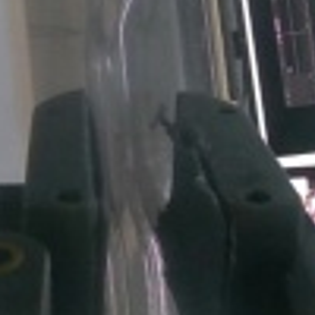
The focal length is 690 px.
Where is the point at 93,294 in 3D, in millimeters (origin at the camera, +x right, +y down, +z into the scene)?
(-7, 15, 77)

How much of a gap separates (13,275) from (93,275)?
0.01 metres

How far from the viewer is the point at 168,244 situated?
0.09m

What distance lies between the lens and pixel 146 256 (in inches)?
3.53

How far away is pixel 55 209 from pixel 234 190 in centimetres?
2.0

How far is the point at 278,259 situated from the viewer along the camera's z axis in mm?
77

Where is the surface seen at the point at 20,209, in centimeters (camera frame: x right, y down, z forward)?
(-1.6, 0.6, 7.9)

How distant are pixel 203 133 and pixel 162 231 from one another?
0.01 m

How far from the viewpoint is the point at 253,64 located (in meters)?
1.75

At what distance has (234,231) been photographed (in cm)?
7.6

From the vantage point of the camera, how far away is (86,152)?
0.279 feet

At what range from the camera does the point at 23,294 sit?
65mm

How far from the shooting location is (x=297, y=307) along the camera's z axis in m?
0.07
